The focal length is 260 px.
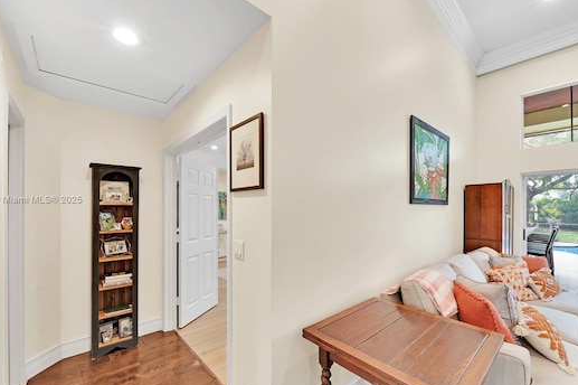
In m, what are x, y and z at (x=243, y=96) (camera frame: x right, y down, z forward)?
(-0.28, -0.59, 1.63)

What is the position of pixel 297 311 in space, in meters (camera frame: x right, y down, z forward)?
(0.06, 0.68, 1.45)

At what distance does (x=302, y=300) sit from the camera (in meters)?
1.47

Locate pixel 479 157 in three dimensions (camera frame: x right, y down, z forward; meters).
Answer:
(3.02, -0.55, 4.01)

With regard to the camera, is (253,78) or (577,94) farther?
(577,94)

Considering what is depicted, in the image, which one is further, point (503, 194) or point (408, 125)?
point (503, 194)

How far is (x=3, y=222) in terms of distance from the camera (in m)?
1.52

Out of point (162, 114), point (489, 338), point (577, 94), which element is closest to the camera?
point (489, 338)

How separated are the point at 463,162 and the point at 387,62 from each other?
7.57ft

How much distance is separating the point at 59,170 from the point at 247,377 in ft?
7.88

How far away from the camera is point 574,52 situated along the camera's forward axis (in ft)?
10.9

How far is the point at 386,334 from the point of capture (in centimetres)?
134

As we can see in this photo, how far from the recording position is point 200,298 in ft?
10.7

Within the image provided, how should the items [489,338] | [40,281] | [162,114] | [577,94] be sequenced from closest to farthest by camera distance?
[489,338], [40,281], [162,114], [577,94]

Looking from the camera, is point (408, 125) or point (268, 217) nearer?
point (268, 217)

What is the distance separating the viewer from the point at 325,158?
63.7 inches

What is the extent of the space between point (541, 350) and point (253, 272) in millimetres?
1831

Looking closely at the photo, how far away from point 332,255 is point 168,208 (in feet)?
6.82

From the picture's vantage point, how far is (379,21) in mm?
2058

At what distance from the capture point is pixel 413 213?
2.44m

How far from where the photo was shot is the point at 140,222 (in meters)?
2.81

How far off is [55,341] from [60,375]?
327 mm

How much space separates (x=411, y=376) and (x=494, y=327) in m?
0.88
